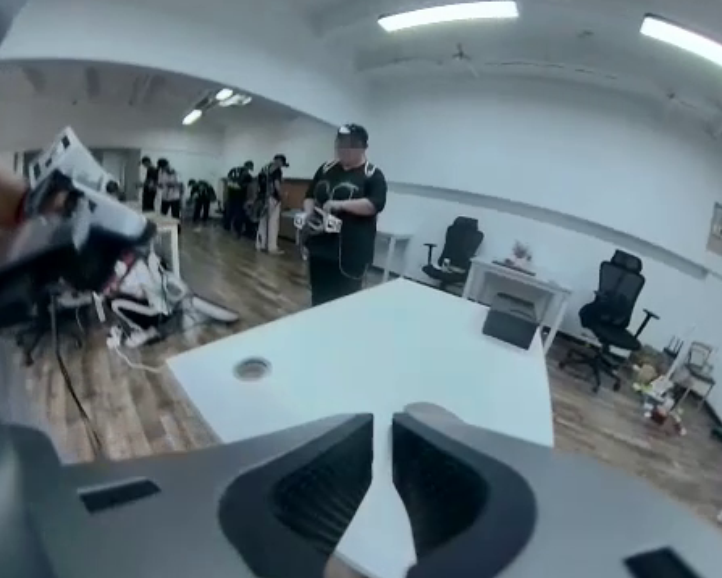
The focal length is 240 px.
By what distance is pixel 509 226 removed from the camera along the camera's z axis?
2.742m

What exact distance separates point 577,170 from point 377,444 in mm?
3410

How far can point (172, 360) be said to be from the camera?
1.163ft

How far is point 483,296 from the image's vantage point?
3.045m

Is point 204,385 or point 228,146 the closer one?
point 204,385

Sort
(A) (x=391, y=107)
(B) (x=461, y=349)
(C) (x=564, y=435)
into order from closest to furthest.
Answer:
(B) (x=461, y=349)
(C) (x=564, y=435)
(A) (x=391, y=107)

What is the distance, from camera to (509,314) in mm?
602

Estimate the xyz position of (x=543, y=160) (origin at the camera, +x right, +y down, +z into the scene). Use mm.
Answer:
(2144, -1536, 2266)

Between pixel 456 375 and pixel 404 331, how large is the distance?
18.2cm

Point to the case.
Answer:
(428,410)

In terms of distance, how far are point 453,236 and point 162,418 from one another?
130.65 inches

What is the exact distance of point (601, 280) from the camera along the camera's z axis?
5.824 feet

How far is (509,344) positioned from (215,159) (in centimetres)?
678.3

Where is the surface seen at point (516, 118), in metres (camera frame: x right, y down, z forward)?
(1.876, -2.106, 2.309)

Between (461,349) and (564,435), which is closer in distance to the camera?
(461,349)

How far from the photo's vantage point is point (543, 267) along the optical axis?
8.427 ft

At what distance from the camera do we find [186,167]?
4582 millimetres

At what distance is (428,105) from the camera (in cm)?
289.8
